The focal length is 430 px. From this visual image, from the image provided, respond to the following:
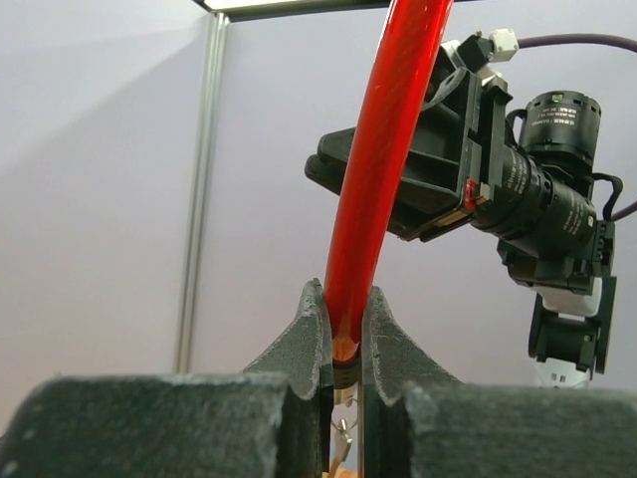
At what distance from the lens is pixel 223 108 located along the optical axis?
1.03 meters

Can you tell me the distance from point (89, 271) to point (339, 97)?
0.59 m

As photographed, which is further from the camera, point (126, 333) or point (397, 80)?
point (126, 333)

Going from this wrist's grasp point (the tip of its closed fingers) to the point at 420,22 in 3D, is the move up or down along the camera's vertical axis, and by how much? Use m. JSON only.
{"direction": "up", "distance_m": 0.067}

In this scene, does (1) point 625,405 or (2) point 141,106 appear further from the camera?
(2) point 141,106

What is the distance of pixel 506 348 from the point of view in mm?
758

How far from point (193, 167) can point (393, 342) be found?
1009mm

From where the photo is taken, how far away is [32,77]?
2.296 ft

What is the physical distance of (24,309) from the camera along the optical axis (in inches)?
28.62

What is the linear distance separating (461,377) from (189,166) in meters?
0.75

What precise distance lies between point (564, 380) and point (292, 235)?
0.60 metres

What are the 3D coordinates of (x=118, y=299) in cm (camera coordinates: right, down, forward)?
(-39.6, 12.0, 88.8)

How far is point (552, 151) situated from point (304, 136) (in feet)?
2.27

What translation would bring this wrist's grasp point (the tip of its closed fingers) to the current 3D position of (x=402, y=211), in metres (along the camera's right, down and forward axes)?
(0.040, -0.035, 0.107)

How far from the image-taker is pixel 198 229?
41.19 inches

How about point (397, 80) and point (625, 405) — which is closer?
point (625, 405)

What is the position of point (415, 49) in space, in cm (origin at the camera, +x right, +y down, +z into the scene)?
(2.2, -4.2, 9.5)

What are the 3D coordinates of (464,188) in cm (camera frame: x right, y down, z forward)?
(8.1, -2.8, 23.4)

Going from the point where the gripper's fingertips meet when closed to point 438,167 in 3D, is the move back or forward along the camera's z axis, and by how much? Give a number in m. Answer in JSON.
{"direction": "forward", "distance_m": 0.089}

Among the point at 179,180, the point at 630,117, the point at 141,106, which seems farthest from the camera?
the point at 179,180

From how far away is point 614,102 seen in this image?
2.251 ft

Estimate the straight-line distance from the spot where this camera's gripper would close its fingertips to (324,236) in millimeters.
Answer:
767

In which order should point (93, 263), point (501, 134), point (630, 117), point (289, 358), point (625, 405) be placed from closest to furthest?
point (625, 405), point (289, 358), point (501, 134), point (630, 117), point (93, 263)

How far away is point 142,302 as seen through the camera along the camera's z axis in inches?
37.19

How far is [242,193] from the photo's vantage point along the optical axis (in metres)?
1.01

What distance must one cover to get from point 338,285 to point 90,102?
83.0 centimetres

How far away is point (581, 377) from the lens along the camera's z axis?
19.38 inches
